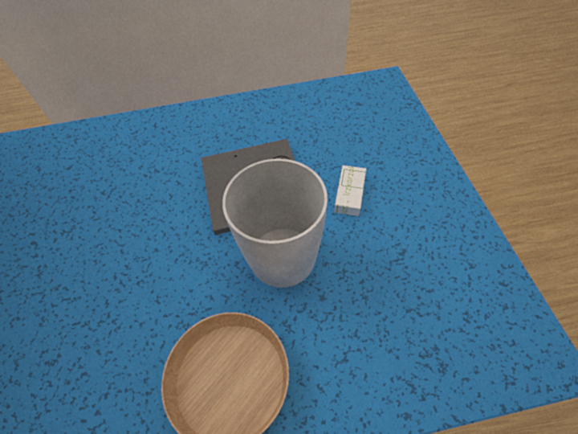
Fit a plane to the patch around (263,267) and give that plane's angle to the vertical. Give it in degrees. Approx. 5 degrees.
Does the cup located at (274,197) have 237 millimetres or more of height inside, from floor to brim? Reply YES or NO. NO.
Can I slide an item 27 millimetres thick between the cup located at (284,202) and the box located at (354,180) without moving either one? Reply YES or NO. YES.
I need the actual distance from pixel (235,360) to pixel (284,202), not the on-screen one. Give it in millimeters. Approx. 175 millimetres.
